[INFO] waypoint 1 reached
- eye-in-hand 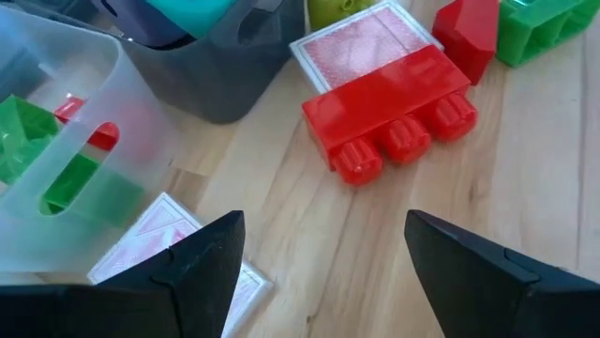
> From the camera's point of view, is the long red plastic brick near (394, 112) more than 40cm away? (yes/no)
no
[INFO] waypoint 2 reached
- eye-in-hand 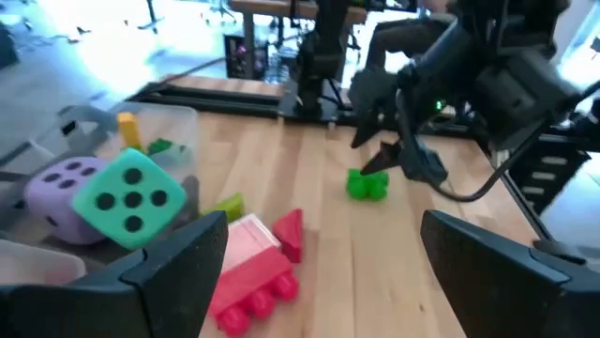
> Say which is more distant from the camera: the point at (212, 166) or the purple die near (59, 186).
the point at (212, 166)
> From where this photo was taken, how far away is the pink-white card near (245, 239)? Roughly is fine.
38cm
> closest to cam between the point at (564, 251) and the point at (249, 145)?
the point at (564, 251)
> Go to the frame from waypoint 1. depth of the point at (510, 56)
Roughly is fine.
21cm
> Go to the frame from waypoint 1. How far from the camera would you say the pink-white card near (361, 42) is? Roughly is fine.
22cm
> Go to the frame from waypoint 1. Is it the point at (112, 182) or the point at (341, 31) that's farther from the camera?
the point at (341, 31)
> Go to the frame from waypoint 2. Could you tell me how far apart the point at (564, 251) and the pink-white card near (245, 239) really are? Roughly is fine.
42cm
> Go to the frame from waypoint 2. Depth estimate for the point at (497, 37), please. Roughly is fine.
26cm
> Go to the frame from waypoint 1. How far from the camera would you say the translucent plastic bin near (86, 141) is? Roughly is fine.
16cm
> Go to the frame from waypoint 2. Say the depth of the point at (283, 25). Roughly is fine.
271cm
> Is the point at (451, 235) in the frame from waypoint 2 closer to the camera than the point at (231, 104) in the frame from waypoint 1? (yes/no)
yes
